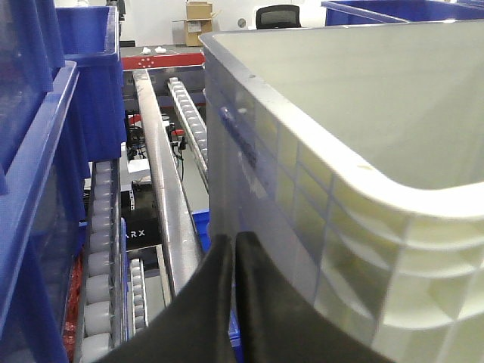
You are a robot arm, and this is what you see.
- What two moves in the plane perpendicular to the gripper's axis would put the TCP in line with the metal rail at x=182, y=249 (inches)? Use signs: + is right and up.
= -1.9, -5.5
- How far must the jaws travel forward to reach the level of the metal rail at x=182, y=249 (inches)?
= 8.3
